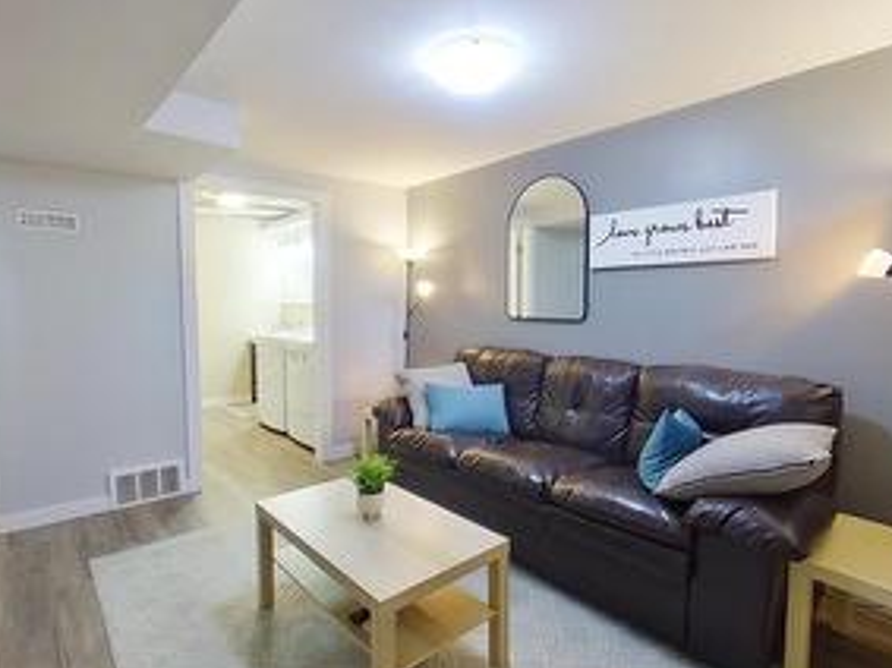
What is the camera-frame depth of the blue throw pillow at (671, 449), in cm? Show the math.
Opposite edges: (638, 479), (698, 421)
Actual span across the view ≈ 33.3 cm
Span in the image = √((698 − 638)² + (479 − 421)²) = 83 px
Focal length ≈ 520 px
Distance = focal length × actual span / span in the image = 520 × 33.3 / 83 = 208.6 cm
